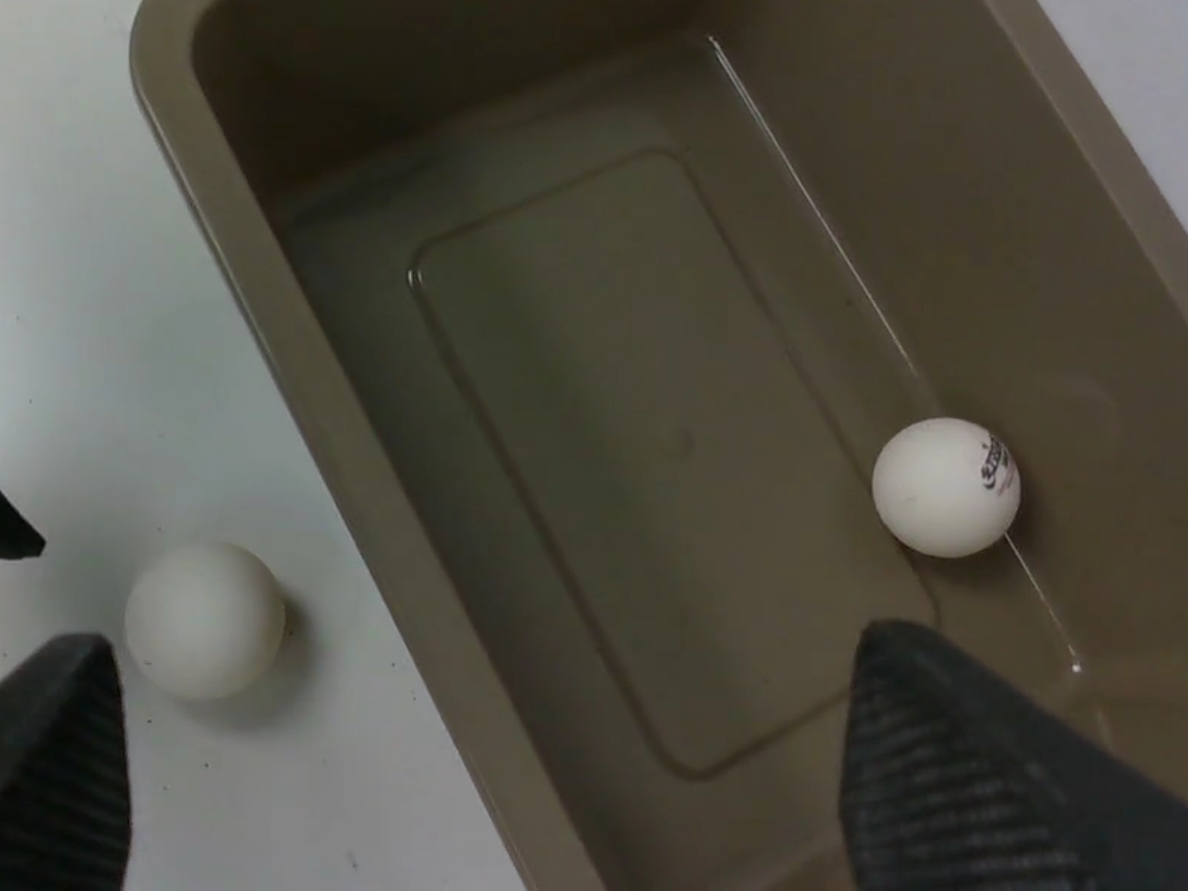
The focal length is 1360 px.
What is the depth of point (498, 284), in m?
0.410
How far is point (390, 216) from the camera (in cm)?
41.1
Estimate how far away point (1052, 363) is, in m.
0.379
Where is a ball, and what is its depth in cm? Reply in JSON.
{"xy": [945, 483], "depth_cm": 37.5}
